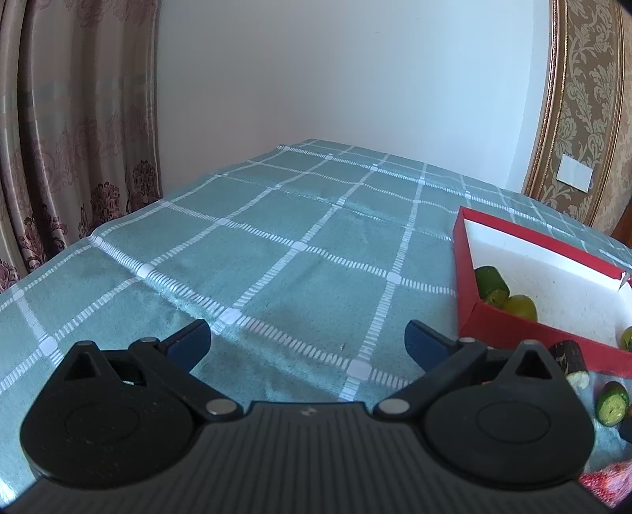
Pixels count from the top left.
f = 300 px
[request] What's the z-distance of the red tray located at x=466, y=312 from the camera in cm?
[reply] 18.5
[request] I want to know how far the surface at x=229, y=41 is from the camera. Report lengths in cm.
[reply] 70.5
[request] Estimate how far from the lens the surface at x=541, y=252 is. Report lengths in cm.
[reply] 28.8
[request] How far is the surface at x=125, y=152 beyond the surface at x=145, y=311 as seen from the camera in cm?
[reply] 62.4
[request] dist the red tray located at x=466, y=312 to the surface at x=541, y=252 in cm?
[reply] 21.5
